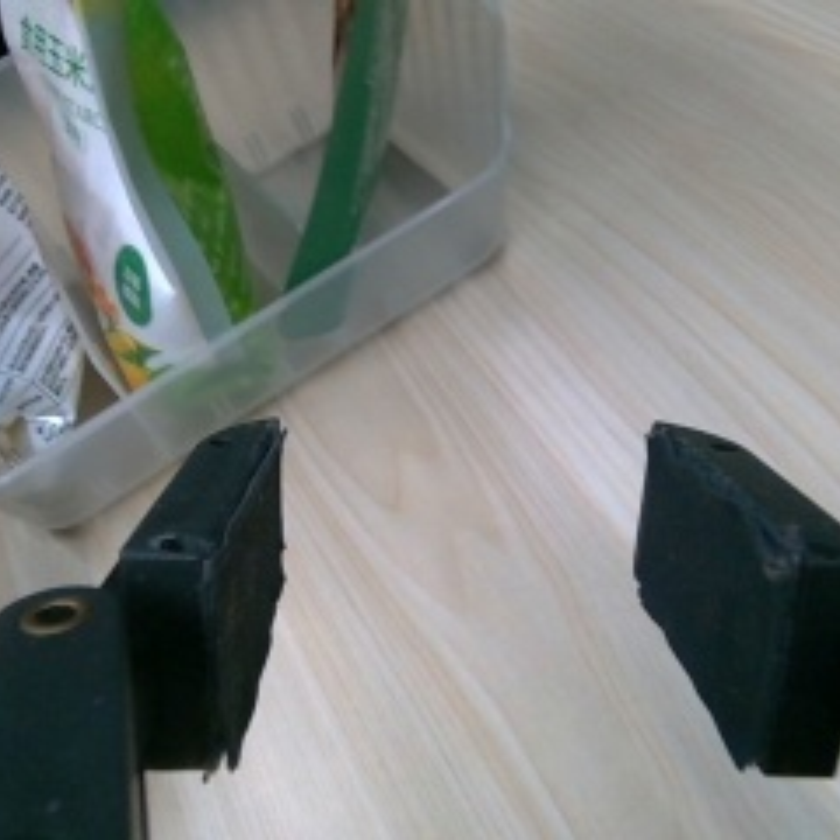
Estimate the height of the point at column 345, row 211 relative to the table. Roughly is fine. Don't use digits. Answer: seven centimetres
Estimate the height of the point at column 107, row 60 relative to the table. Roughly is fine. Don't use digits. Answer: twelve centimetres
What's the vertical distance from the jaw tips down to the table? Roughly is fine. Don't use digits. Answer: thirteen centimetres
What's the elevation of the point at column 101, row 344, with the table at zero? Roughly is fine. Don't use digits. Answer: four centimetres
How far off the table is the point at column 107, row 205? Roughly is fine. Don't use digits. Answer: nine centimetres
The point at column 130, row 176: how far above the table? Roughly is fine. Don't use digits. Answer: nine centimetres
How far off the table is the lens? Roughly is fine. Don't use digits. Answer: twenty-three centimetres
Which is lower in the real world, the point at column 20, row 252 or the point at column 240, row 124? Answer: the point at column 240, row 124
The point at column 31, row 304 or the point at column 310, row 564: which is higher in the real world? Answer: the point at column 31, row 304
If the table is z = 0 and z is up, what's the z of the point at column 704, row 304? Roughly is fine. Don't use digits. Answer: zero centimetres
